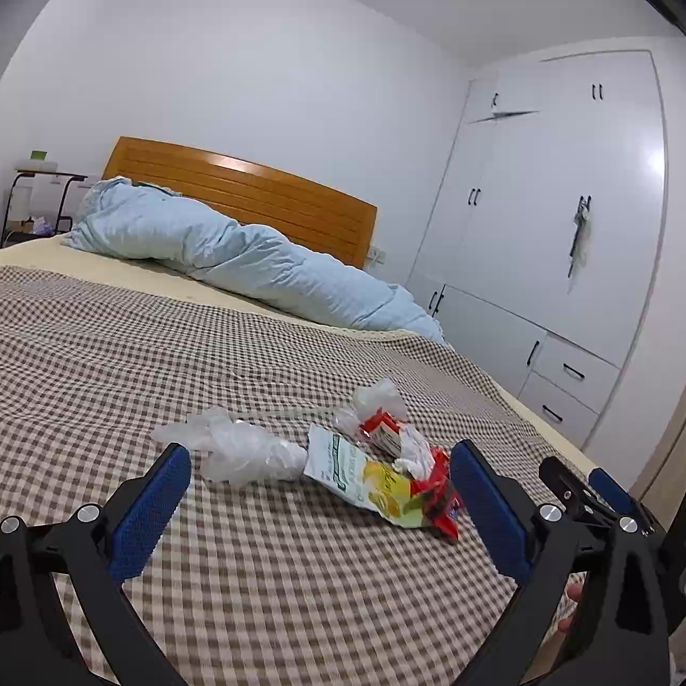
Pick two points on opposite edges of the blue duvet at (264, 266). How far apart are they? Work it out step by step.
Physical size ≈ 22.1 cm
Edges: (255, 299), (276, 229)
Size in the image = sqrt((276 - 255)^2 + (299 - 229)^2) = 73 px
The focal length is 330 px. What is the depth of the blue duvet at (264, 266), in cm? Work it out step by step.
Depth = focal length * physical size / size in the image = 330 * 22.1 / 73 = 99.9 cm
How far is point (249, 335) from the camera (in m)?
0.67
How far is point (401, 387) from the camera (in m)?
0.67
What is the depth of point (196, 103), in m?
1.46
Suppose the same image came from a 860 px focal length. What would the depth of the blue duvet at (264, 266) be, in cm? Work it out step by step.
Depth = focal length * physical size / size in the image = 860 * 22.1 / 73 = 260.4 cm
